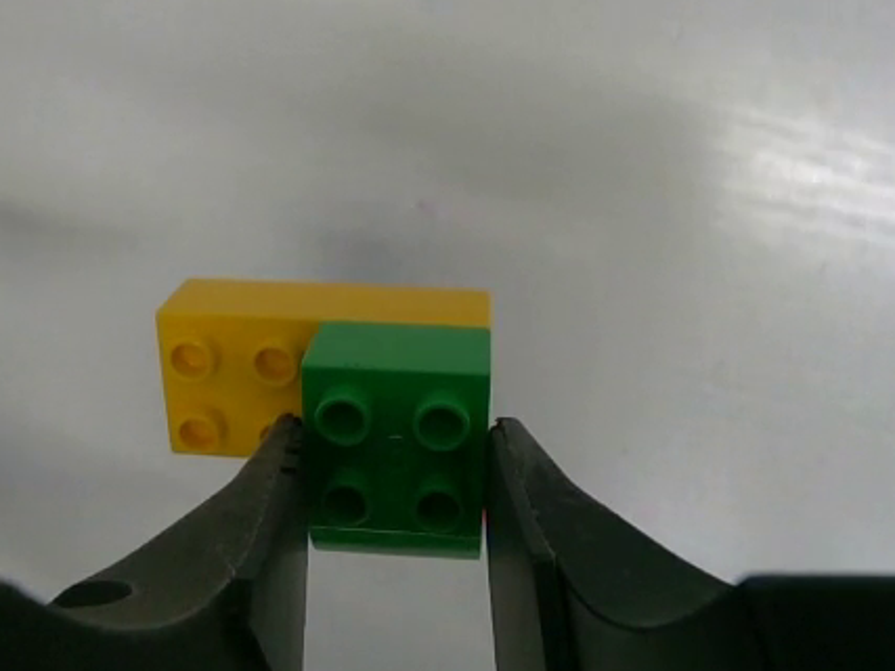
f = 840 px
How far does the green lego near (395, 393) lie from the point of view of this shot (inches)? 5.2 in
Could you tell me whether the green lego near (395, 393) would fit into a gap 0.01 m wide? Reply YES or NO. NO
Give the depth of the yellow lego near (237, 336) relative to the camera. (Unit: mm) 150 mm
